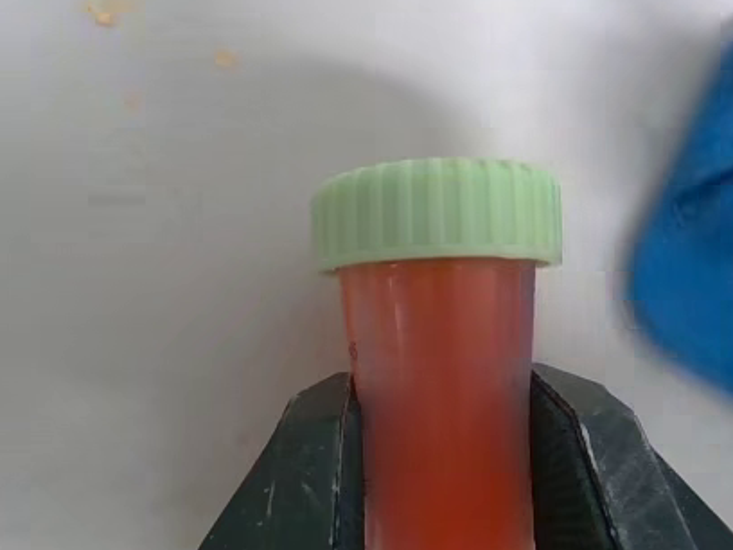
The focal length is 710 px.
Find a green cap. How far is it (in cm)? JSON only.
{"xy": [433, 207], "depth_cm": 8.1}
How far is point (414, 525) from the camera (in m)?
0.087
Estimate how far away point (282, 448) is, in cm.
7.7
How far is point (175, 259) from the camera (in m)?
0.111
